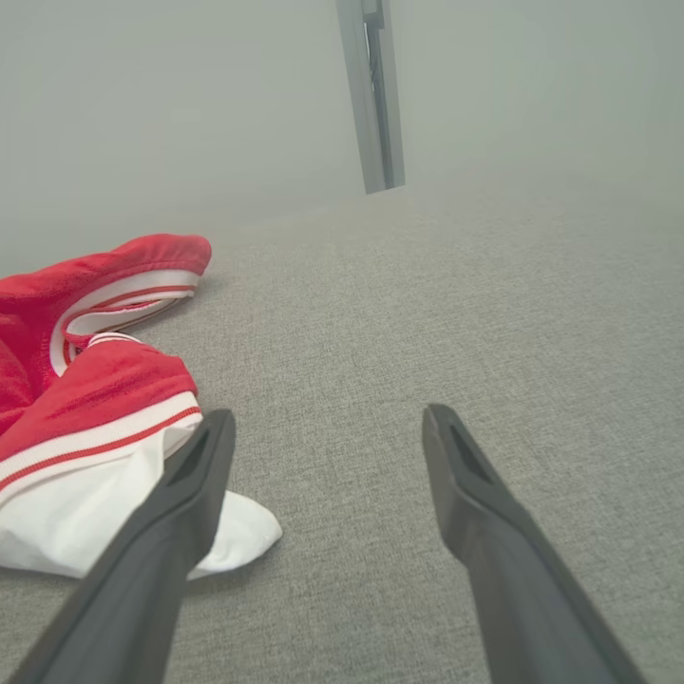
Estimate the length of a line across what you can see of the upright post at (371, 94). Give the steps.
Actual size ≈ 6.5 cm
Endpoints: (350, 96), (396, 92)
Size in pixels = √((396 − 350)² + (96 − 92)²) = 46 px
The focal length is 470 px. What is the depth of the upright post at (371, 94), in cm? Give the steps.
Distance = focal length × actual size / size in pixels = 470 × 6.5 / 46 = 66.4 cm
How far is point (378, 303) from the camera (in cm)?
27.1
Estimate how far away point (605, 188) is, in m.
0.361
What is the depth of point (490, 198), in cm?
37.8
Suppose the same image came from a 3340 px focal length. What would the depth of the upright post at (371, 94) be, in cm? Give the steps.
Distance = focal length × actual size / size in pixels = 3340 × 6.5 / 46 = 472.0 cm
